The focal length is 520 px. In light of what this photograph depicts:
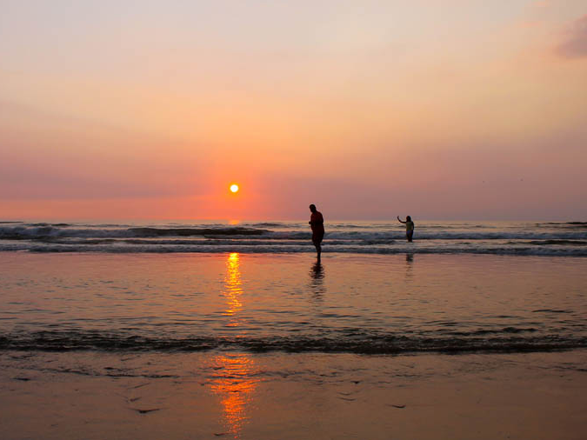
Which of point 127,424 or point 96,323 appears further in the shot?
point 96,323

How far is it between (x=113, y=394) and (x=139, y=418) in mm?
601

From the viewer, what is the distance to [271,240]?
35537 mm

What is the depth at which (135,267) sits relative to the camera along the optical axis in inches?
592

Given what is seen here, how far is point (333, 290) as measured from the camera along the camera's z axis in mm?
10592

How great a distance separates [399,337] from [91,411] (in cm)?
385

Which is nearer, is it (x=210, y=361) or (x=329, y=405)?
(x=329, y=405)

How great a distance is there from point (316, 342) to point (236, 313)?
212 cm

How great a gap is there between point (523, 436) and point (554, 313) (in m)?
5.22

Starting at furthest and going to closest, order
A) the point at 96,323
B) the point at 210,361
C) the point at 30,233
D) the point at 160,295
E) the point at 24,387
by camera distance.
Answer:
1. the point at 30,233
2. the point at 160,295
3. the point at 96,323
4. the point at 210,361
5. the point at 24,387

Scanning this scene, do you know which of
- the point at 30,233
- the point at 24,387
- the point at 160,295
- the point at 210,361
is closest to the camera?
the point at 24,387

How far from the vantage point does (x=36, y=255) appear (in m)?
19.5

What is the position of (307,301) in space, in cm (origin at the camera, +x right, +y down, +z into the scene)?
(24, 143, 920)

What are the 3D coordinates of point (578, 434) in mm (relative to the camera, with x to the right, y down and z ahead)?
(1965, 1482, 3736)

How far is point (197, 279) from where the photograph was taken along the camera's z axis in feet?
40.4

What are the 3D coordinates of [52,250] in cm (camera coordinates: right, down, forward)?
(-1049, 135, 2216)

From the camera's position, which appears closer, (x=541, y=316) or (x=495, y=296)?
(x=541, y=316)

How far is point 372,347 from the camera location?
598 cm

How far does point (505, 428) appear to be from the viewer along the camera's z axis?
3.79m

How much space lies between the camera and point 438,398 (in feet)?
14.2

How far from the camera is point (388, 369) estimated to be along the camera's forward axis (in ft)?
16.8

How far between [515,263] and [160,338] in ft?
47.8

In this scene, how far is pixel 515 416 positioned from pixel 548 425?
0.73 ft
